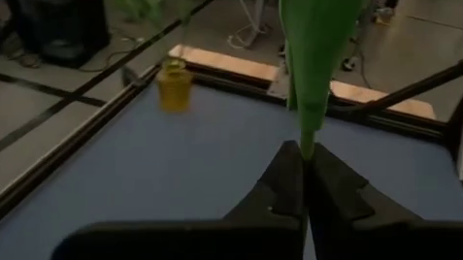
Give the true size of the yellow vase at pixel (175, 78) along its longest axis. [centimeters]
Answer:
11.5 centimeters
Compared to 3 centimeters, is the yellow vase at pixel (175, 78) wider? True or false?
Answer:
true
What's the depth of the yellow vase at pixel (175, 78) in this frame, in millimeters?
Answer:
652 millimeters
